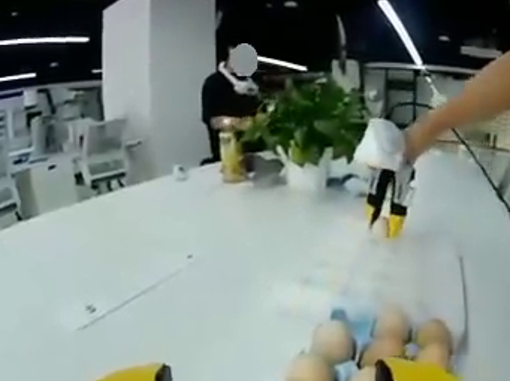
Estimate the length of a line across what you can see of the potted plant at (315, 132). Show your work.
Real size ≈ 24.7 cm
Edge pixels: (274, 97), (343, 156)
Apparent size = √((343 − 274)² + (156 − 97)²) = 91 px
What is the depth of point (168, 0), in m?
2.46
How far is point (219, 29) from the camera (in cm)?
322.9
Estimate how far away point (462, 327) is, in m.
0.29
